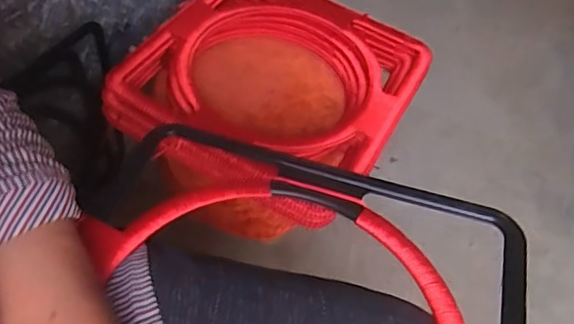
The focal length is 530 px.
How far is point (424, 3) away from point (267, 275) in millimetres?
1165

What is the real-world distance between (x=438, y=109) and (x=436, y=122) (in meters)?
0.042

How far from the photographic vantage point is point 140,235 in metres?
0.403

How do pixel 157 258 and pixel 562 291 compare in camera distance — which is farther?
pixel 562 291

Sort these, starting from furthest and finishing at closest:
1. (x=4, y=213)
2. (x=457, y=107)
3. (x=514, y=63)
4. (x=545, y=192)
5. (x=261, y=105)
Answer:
(x=514, y=63), (x=457, y=107), (x=545, y=192), (x=261, y=105), (x=4, y=213)

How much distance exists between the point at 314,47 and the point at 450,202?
1.361 ft

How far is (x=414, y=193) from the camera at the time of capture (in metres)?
0.443

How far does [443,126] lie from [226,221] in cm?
57.5

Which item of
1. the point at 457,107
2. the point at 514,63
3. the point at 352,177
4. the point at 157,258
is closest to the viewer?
the point at 157,258

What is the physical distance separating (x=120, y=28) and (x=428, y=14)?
34.66 inches

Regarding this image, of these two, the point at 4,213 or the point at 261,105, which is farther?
the point at 261,105

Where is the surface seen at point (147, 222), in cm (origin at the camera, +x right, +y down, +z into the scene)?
(-10.8, 4.6, 40.5)

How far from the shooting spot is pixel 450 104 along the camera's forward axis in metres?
1.178

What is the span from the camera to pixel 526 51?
4.395ft

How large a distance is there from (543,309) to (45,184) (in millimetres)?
817

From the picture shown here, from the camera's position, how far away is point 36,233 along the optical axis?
12.75 inches

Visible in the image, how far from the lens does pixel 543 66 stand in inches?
51.95

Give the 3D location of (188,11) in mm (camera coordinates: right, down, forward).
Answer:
(-139, -212, 725)

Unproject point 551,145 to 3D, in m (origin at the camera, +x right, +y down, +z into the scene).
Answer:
(0.530, -0.035, 1.093)

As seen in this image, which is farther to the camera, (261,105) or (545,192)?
(545,192)

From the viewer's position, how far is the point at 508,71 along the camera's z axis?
1321 millimetres

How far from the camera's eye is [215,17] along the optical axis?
0.723 metres

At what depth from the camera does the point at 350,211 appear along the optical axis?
1.412ft
